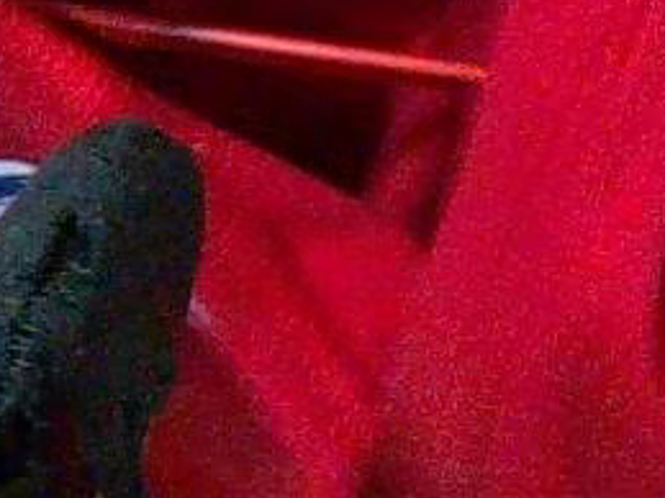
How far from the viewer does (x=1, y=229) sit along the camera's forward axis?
0.258 ft

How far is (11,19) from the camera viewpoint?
6.96 inches

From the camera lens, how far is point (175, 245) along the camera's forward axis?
0.09m

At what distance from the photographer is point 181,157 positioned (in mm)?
95

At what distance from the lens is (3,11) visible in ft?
0.58

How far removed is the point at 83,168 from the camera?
8.5 cm

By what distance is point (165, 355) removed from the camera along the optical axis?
93mm

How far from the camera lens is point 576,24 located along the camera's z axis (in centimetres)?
10.0

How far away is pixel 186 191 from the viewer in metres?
0.10
